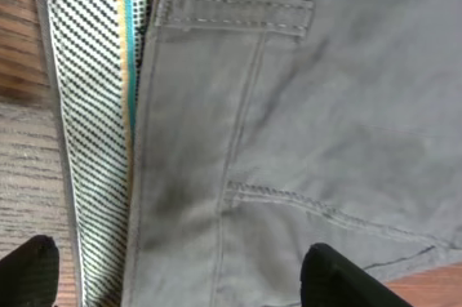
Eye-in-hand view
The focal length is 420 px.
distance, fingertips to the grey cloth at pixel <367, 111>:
10.8 centimeters
